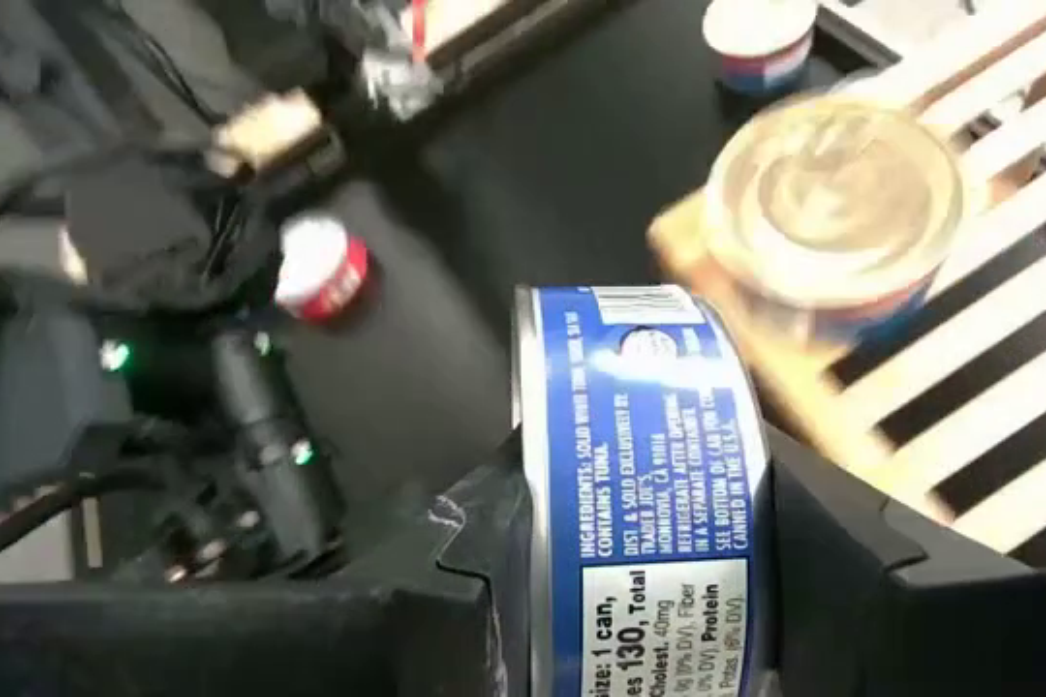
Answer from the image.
Prompt: Suppose you skip the barcode except when it is farther from the camera than the lid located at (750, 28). Do you skip the barcode?
Response: yes

Prompt: Would a student be correct in claiming the camera is closer to the lid than to the barcode?
Response: no

Prompt: Where should a robot be, right or left of the lid, to pull it away from the side edge of the picture it's nearest?
Response: left

Prompt: Which half of the picture would contain the lid, right or left, after a flip that keeps the top and bottom edges where they are?
Response: left

